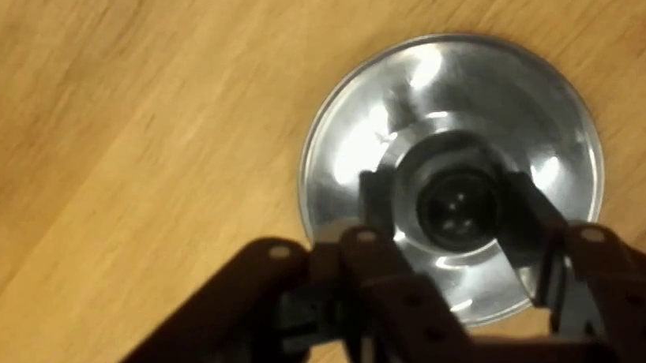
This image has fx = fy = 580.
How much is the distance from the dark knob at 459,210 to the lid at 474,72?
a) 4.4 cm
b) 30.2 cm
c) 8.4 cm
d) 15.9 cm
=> a
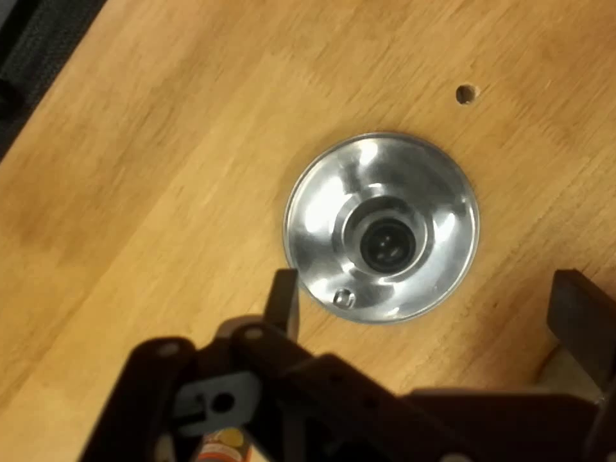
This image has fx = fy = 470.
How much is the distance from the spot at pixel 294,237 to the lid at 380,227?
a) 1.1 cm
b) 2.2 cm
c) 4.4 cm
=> c
